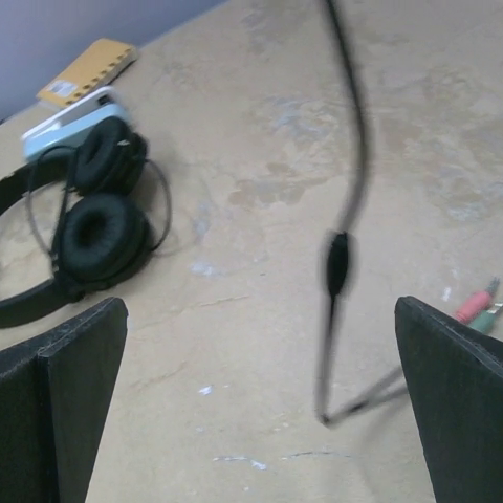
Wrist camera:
**With the camera turning leftward, would whatever is at the centre of the current view leave the shot earlier or later than the round padded earcup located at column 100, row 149?**
earlier

**Suppose the image is cut in two down the middle and only the left piece is saved. Is the round padded earcup in the saved piece?**
yes

